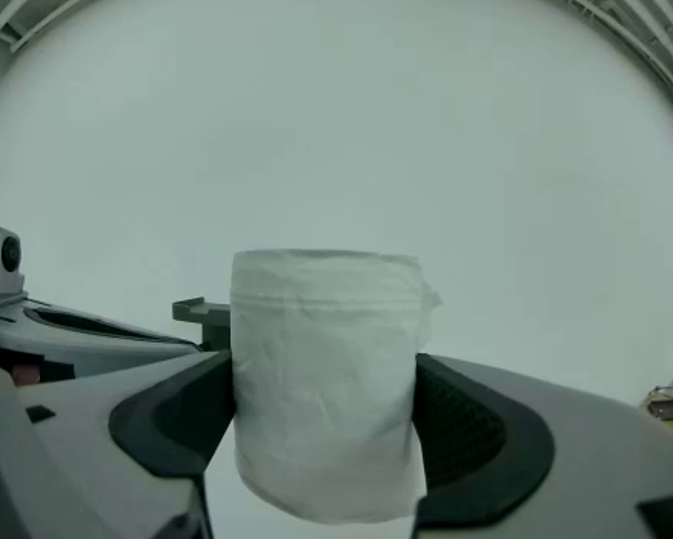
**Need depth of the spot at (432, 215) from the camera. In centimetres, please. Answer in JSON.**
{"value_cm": 37.1}

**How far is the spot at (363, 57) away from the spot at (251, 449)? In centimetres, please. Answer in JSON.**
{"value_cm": 60.1}

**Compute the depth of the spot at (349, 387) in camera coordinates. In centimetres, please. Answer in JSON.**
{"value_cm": 6.5}

